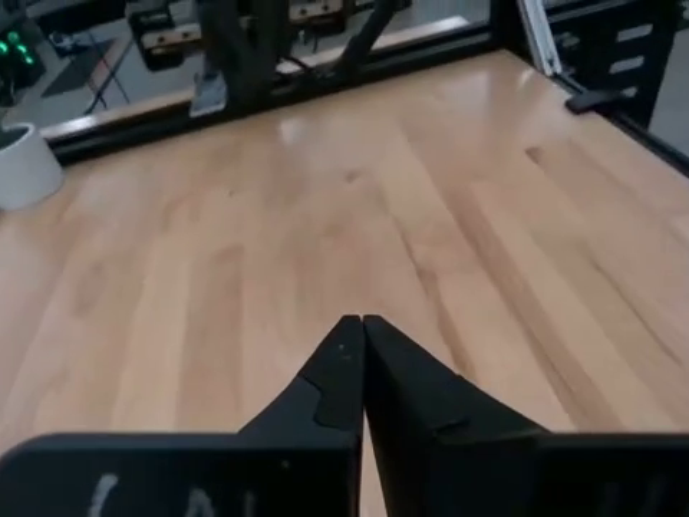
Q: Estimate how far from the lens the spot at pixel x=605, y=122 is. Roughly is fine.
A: About 48 cm
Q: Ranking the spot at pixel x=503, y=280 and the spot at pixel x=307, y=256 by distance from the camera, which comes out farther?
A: The spot at pixel x=307, y=256
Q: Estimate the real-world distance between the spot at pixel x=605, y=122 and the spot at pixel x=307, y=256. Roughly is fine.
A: About 33 cm
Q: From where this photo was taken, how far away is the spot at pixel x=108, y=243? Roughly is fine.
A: About 48 cm
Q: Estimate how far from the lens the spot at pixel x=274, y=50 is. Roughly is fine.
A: About 38 cm
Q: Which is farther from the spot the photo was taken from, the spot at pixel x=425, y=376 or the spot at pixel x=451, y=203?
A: The spot at pixel x=451, y=203
